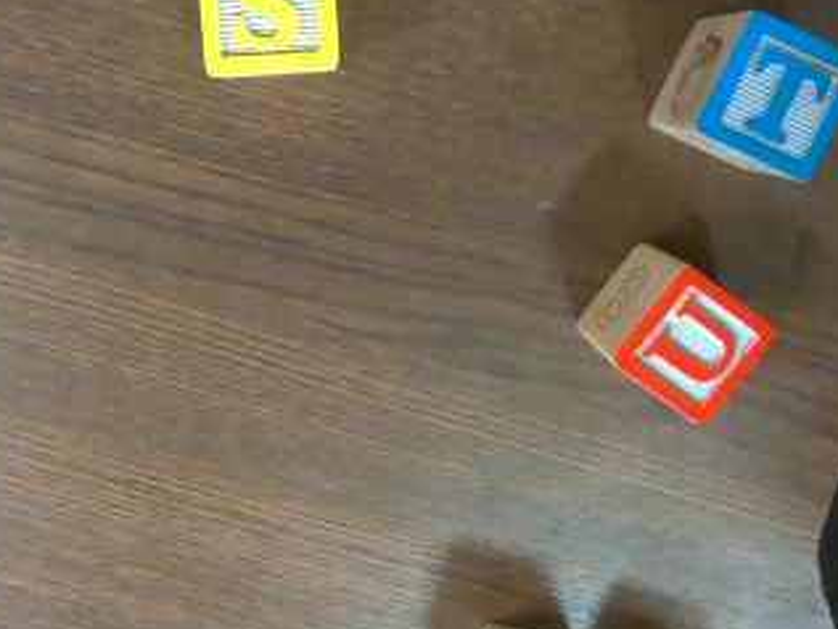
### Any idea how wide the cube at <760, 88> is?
4.0 cm

